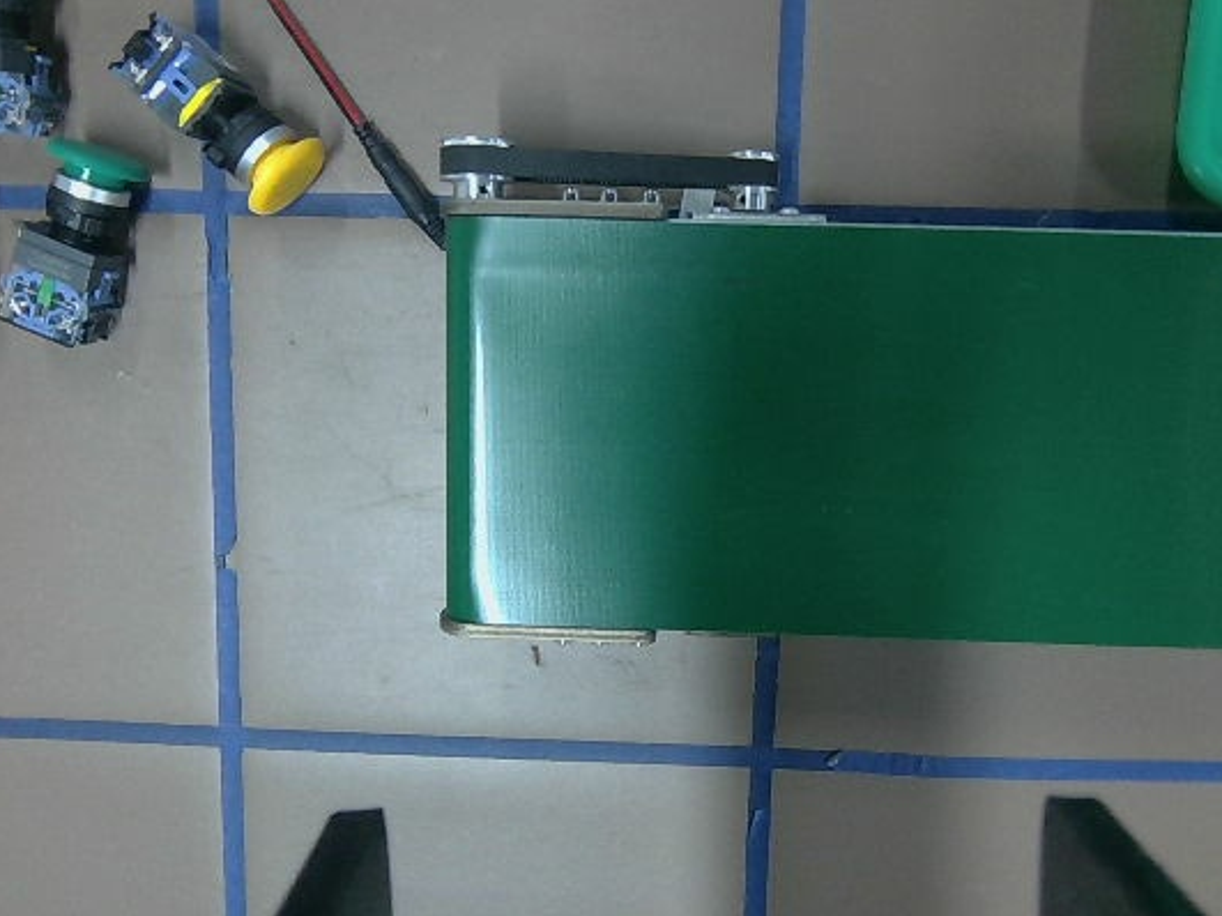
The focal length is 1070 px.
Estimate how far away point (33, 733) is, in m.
0.49
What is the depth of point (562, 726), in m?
0.48
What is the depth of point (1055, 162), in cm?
43.1
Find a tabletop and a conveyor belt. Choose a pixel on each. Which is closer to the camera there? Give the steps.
Tabletop: at (344, 555), depth: about 46.8 cm
Conveyor belt: at (894, 429), depth: about 37.8 cm
Compare the depths: 37.8 < 46.8
Answer: conveyor belt
